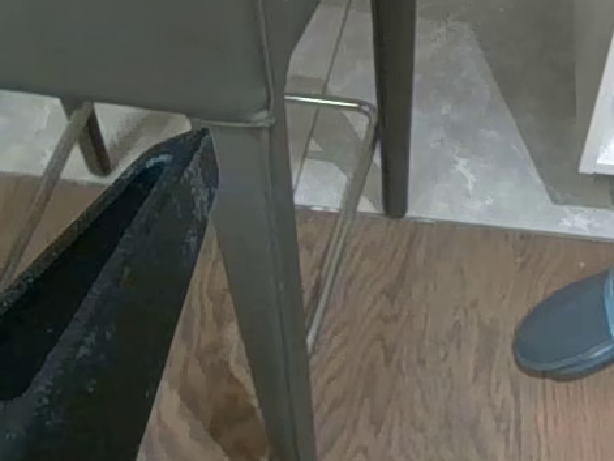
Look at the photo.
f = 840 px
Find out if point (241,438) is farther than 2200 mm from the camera Nope.
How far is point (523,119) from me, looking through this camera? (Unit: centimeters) 119.2
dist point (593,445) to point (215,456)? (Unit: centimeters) 38.8
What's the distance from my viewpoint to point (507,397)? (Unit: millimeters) 906
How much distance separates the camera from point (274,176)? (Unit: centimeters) 47.1
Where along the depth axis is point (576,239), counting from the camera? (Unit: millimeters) 1037
